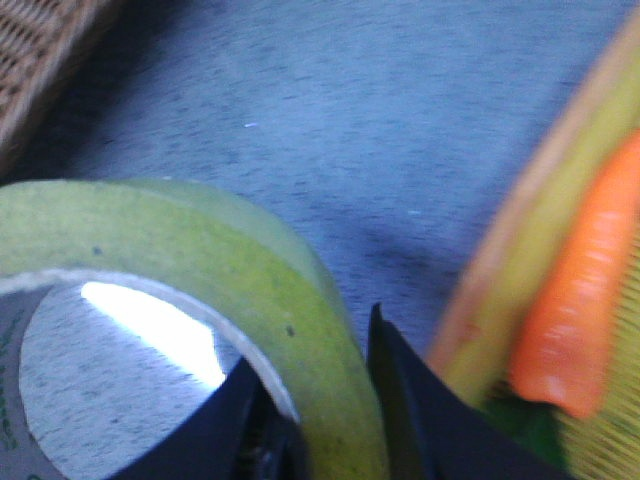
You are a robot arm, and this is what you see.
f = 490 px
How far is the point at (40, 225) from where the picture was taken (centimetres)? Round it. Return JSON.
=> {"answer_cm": 9}
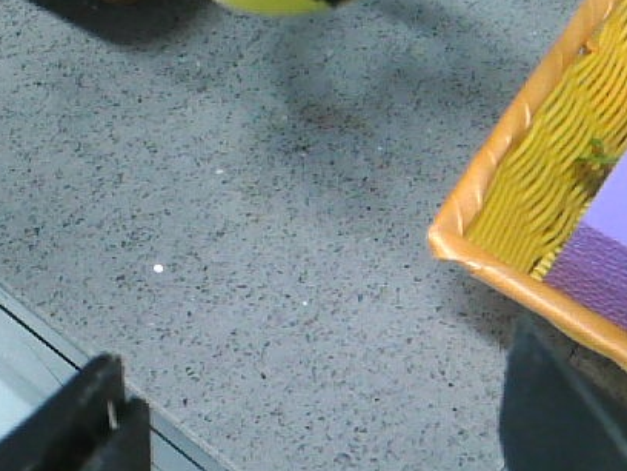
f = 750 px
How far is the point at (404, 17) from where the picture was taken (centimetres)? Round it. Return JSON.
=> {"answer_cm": 45}
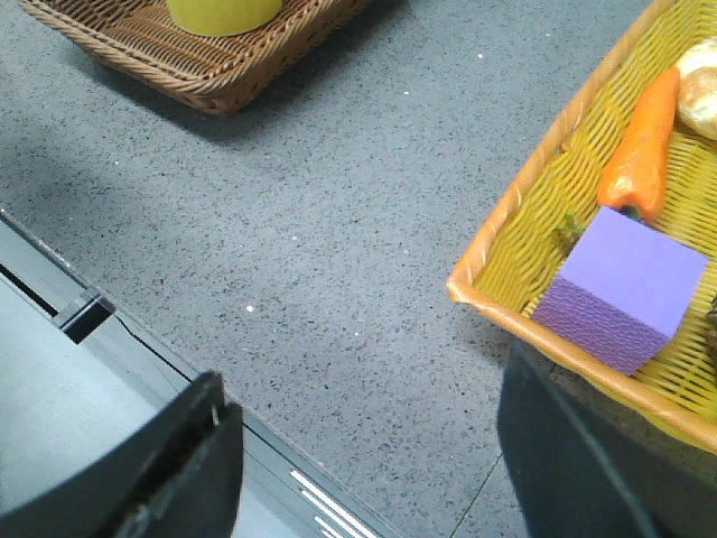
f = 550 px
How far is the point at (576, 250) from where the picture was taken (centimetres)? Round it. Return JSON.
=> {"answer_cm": 29}
